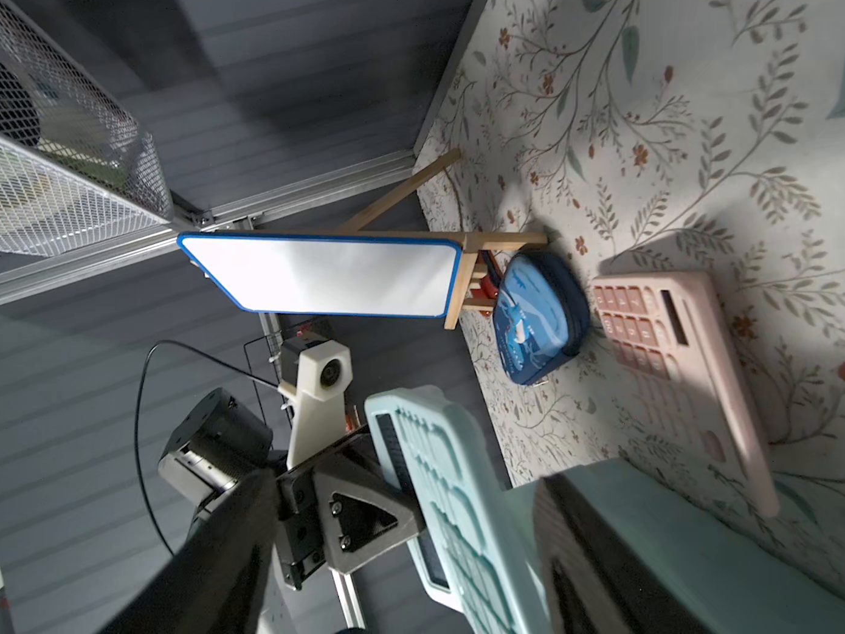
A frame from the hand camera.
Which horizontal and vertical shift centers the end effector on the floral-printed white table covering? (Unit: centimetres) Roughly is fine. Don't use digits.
right by sixteen centimetres; up by seven centimetres
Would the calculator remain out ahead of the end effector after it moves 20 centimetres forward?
no
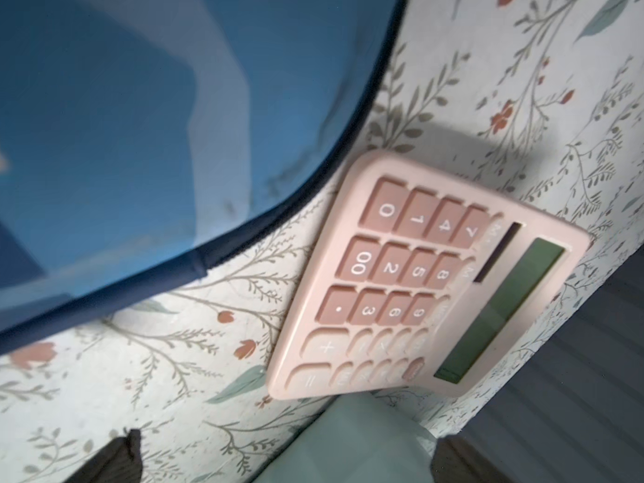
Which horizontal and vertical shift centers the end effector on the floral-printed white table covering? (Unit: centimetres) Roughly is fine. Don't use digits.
right by fourteen centimetres; up by nine centimetres
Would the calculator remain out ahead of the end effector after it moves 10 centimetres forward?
no
